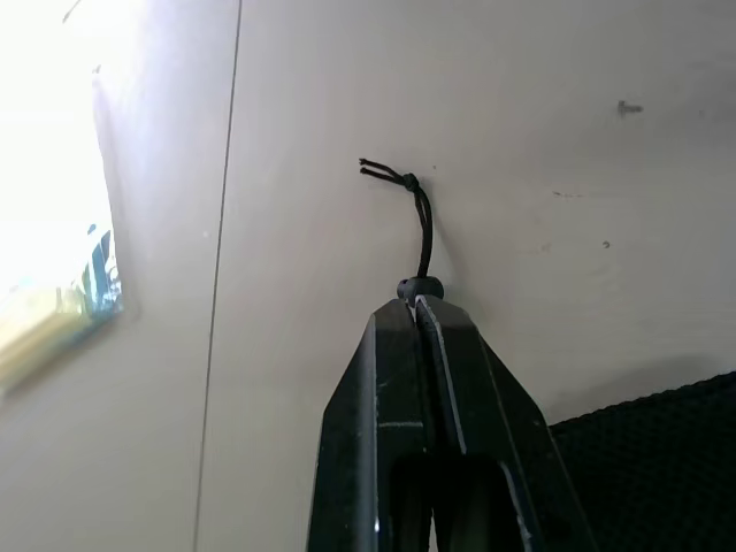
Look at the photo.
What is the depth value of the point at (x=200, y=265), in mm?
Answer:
approx. 259 mm
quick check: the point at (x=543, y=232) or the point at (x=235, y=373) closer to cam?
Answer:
the point at (x=543, y=232)
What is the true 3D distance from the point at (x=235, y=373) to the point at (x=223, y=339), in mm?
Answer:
approx. 20 mm
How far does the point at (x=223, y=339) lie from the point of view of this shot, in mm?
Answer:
approx. 239 mm
